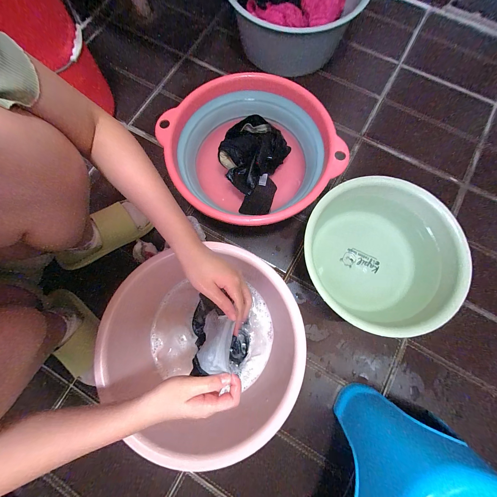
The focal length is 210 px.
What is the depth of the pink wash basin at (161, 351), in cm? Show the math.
Endpoints: (207, 242), (205, 471)
Real size: about 45.9 cm
Apparent size = sqrt((207 - 205)^2 + (471 - 242)^2) = 229 px
Distance = focal length * real size / apparent size = 210 * 45.9 / 229 = 42.1 cm
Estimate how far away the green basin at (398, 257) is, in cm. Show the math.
Endpoints: (303, 254), (471, 254)
Real size: about 37.1 cm
Apparent size = 471 - 303 = 168 px
Distance = focal length * real size / apparent size = 210 * 37.1 / 168 = 46.4 cm
